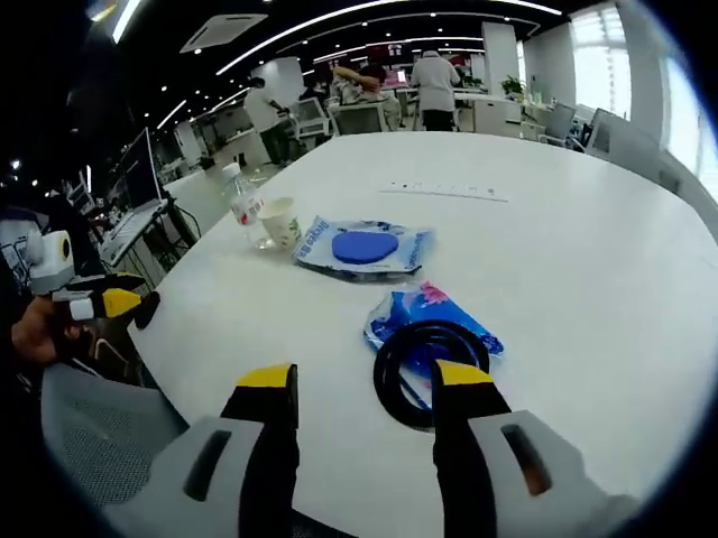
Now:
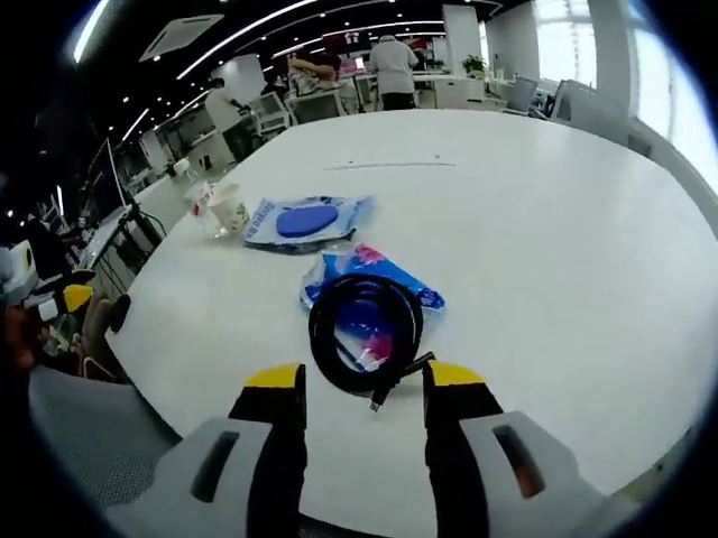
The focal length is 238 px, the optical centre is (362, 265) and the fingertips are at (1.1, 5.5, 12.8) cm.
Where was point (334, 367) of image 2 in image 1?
[397, 402]
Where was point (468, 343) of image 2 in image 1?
[521, 387]
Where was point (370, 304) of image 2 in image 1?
[440, 347]
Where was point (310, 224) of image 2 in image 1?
[369, 252]
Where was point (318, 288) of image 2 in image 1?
[383, 324]
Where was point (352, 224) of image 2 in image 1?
[417, 260]
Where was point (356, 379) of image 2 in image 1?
[416, 414]
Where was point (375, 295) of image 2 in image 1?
[446, 339]
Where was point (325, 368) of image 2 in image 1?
[388, 403]
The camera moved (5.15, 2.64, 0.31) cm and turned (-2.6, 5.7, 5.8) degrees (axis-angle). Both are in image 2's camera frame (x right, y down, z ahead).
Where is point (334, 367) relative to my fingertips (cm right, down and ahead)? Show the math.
Match in image 1: (397, 402)
Lens distortion: too large to triangulate
Depth ≈ 19.6 cm
Right of the camera ≈ -2.4 cm
Down from the camera ≈ 9.0 cm
Offset = (right, down, depth) - fingertips = (-2.4, 9.0, 19.6) - (1.1, 5.5, 12.8) = (-3.5, 3.5, 6.8) cm
Is that point where the fingertips would close? no
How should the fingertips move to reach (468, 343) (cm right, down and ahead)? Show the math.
Match in image 1: (521, 387)
Lens distortion: too large to triangulate
Depth ≈ 19.4 cm
Right of the camera ≈ 9.7 cm
Down from the camera ≈ 7.1 cm
Offset = (right, down, depth) - fingertips = (9.7, 7.1, 19.4) - (1.1, 5.5, 12.8) = (8.6, 1.6, 6.6) cm
Is that point where the fingertips would close? no
